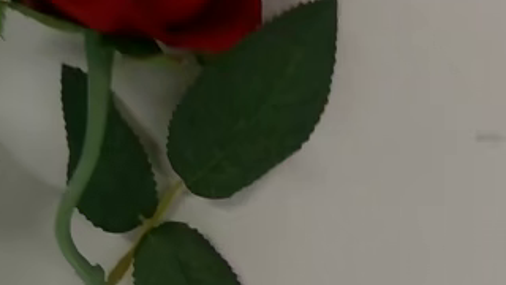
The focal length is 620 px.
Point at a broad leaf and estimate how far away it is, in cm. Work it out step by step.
Location: (264, 98)
Endpoints: (171, 162), (334, 52)
Size in the image = sqrt((334 - 171)^2 + (162 - 52)^2) = 197 px
Actual size: about 6.0 cm
Depth = focal length * actual size / size in the image = 620 * 6.0 / 197 = 18.9 cm
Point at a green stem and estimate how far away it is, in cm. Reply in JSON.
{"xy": [98, 59], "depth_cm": 16.8}
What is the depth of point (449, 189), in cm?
19.7
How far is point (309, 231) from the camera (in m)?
0.206
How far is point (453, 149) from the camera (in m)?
0.194
